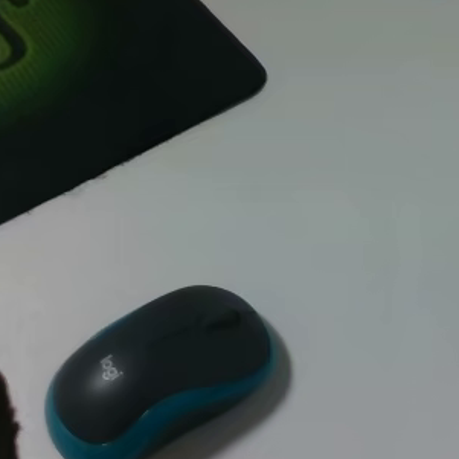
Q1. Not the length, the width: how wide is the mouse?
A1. 2.1 inches

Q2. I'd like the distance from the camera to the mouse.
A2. 14.7 inches

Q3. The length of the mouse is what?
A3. 3.8 inches

